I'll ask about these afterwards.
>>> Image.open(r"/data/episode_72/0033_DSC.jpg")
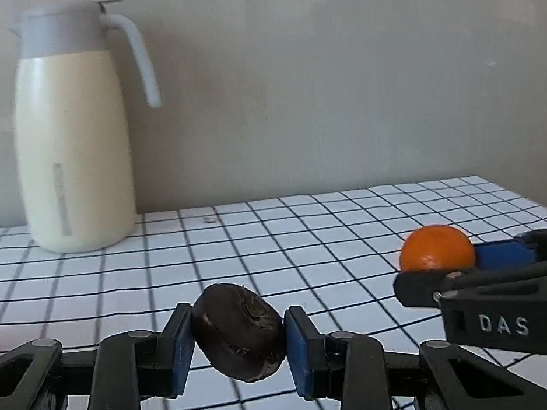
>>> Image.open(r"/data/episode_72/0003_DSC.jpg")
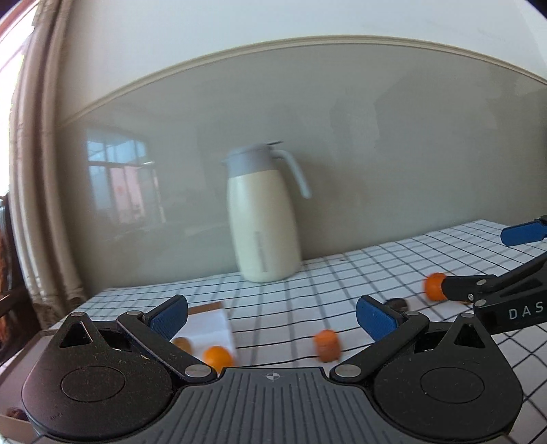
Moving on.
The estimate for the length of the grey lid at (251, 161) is 9 centimetres.
